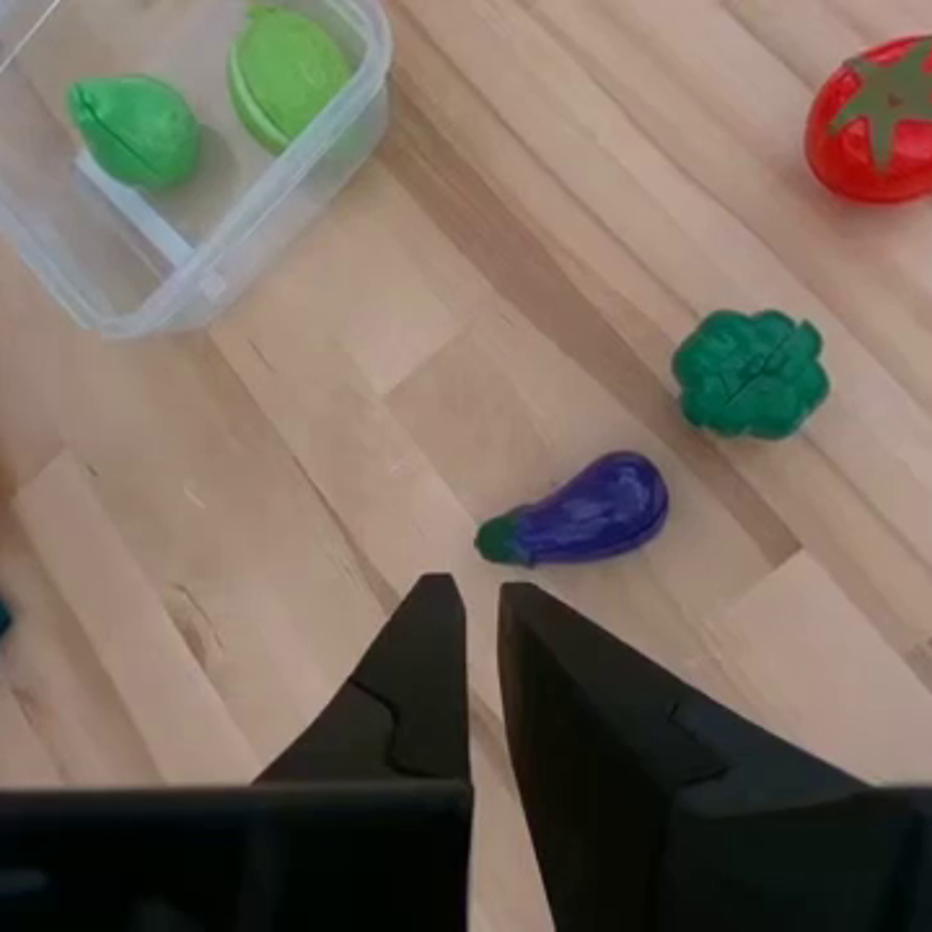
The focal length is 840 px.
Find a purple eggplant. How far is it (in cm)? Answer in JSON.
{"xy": [581, 508], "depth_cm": 30.8}
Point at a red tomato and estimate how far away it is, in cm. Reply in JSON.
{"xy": [897, 117], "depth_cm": 27.6}
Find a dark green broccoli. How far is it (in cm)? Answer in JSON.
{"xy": [752, 371], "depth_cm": 27.5}
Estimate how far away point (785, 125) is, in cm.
32.8
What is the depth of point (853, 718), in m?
0.298
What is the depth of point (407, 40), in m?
0.380
